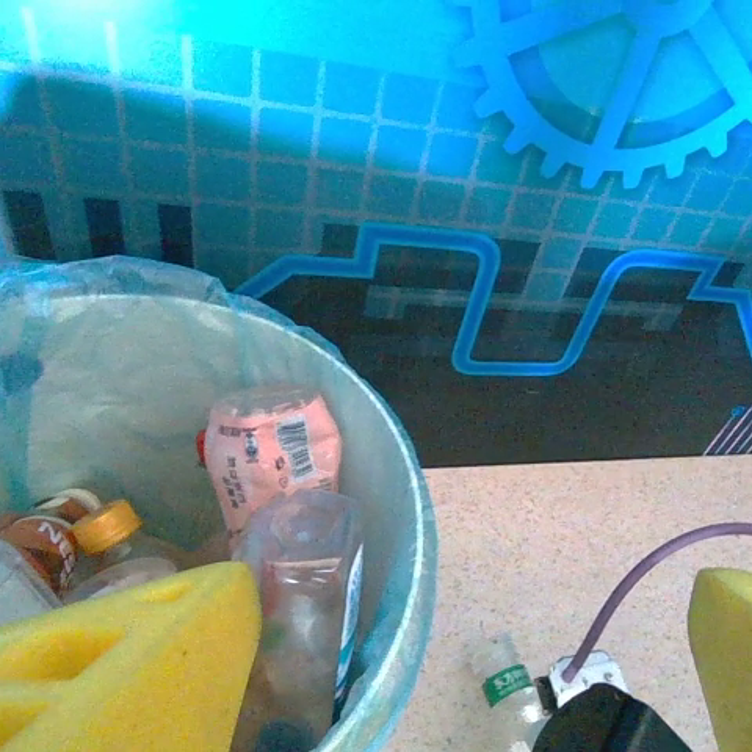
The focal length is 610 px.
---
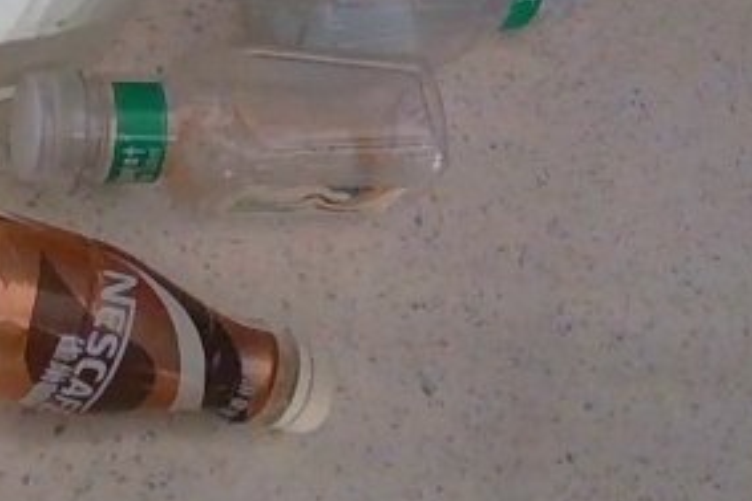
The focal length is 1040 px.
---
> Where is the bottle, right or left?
Left
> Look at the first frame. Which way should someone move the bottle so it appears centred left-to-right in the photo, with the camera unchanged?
Left
